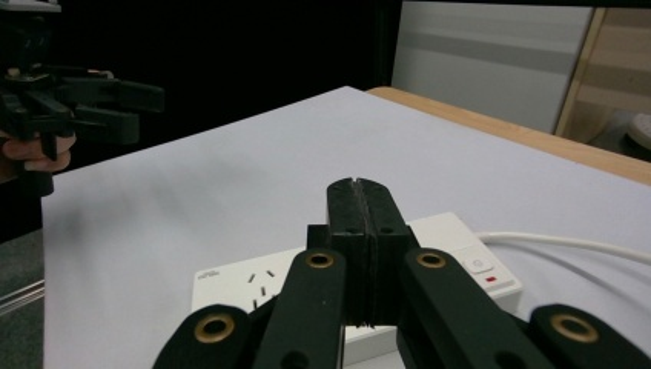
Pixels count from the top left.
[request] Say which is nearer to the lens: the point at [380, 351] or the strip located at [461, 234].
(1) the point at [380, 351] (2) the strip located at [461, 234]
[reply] (1)
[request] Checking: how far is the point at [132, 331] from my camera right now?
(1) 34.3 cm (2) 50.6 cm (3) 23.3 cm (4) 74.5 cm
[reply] (3)
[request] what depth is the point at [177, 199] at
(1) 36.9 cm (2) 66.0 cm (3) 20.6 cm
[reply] (1)
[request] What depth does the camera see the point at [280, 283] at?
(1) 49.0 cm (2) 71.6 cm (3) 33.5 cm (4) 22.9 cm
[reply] (4)
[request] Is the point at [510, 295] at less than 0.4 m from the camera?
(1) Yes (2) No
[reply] (1)
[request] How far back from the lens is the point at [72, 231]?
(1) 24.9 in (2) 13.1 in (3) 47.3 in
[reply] (2)
